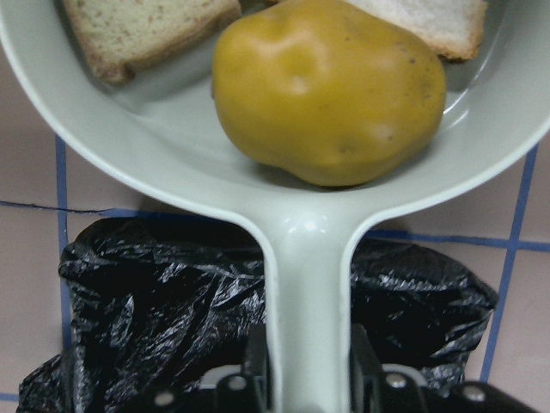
Question: Which is the more distant of the shiny pale green dustpan at column 162, row 150 and the crinkly black bag at column 155, row 296?
Answer: The crinkly black bag

Question: Distance of the spot at column 482, row 289 from camera < 20 in? Answer yes or no.
Answer: Yes

Question: The spot at column 237, row 247 is how far from the camera?
Answer: 13.0 in

Question: Find the depth of the spot at column 286, row 374.
Answer: 5.4 in

